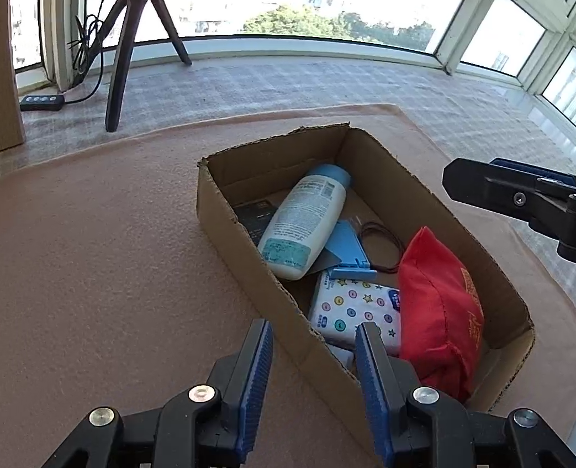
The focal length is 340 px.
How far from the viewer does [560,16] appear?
773mm

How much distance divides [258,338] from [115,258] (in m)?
0.193

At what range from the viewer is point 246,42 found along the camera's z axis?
520 mm

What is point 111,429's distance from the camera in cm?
6.1

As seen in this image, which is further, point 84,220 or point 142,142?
point 142,142

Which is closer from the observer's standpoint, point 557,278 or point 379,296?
point 379,296

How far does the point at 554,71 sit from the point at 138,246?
164.1 cm

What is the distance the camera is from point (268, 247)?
22.9 cm

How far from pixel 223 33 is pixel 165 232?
41.4cm

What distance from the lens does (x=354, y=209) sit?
32.8 centimetres

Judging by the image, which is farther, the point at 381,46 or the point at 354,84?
the point at 381,46

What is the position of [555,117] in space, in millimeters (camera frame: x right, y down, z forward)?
(1123, -505, 1048)

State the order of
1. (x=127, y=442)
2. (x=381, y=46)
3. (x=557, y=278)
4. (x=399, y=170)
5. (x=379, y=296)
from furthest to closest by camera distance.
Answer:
1. (x=381, y=46)
2. (x=557, y=278)
3. (x=399, y=170)
4. (x=379, y=296)
5. (x=127, y=442)

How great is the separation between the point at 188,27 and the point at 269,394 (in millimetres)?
533

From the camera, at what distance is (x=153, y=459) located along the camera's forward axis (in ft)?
0.177

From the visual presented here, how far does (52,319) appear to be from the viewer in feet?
0.655

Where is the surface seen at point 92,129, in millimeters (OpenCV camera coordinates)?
(-225, -119, 330)

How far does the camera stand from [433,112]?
0.569 meters

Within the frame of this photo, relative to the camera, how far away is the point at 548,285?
35.0 centimetres

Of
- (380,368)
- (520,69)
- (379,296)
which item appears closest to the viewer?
(380,368)

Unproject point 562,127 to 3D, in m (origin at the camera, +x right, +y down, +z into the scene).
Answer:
(1.103, -0.446, 0.997)

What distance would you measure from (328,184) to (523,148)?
2.052 ft

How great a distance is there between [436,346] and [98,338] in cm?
21.8
